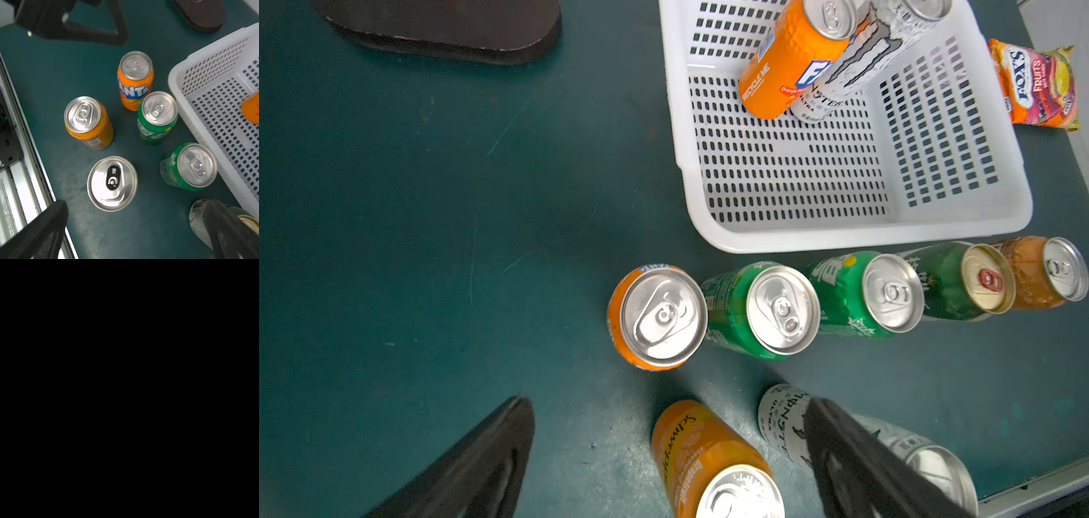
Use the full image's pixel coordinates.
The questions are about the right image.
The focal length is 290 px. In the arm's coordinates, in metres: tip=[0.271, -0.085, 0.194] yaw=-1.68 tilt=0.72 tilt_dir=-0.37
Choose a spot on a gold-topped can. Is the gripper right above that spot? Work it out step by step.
Gold-topped can: pixel (978, 280)
Spot straight below the gripper: (639, 372)
Error right in the image: about 0.273 m
Error up in the image: about 0.057 m
Image right, in the arm's axes = (cos(yaw), sin(yaw)) = (cos(-1.68), sin(-1.68)) = (-0.109, -0.994)
Image up, in the arm's axes = (-sin(yaw), cos(yaw)) = (0.994, -0.109)
Move = error right * image right + error up * image up = 0.273 * (-0.109, -0.994) + 0.057 * (0.994, -0.109) = (0.027, -0.278) m
Target = tip + move = (0.271, -0.085) + (0.027, -0.278) = (0.298, -0.363) m
Length of the move = sqrt(0.027^2 + (-0.278)^2) = 0.279 m
Lined up (within 0.02 m)? 0.279 >= 0.02, so no
